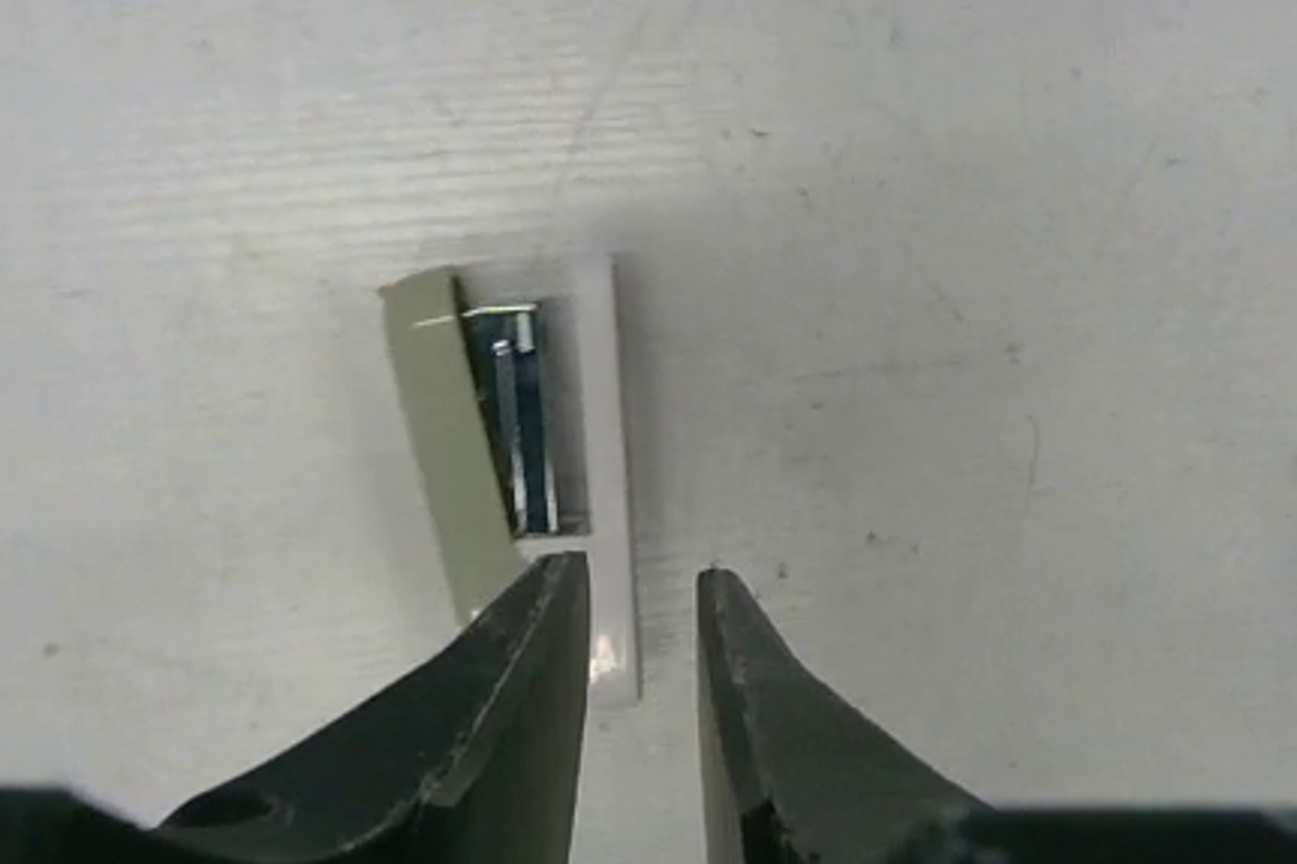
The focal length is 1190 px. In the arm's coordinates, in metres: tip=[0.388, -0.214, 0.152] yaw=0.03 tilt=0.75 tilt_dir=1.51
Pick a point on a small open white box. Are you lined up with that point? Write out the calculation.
Small open white box: at (531, 444)
Where the gripper would land if it went straight down: (618, 456)
Error right in the image ≈ -0.019 m
Error up in the image ≈ 0.005 m
Image right, in the arm's axes = (cos(yaw), sin(yaw)) = (cos(0.03), sin(0.03)) = (1.000, 0.030)
Image up, in the arm's axes = (-sin(yaw), cos(yaw)) = (-0.030, 1.000)
Move = error right × image right + error up × image up = -0.019 × (1.000, 0.030) + 0.005 × (-0.030, 1.000) = (-0.019, 0.004) m
New position = tip + move = (0.388, -0.214) + (-0.019, 0.004) = (0.369, -0.210) m
Distance to move = √((-0.019)² + 0.004²) = 0.019 m
Lined up (within 0.02 m)? 0.019 < 0.02, so yes
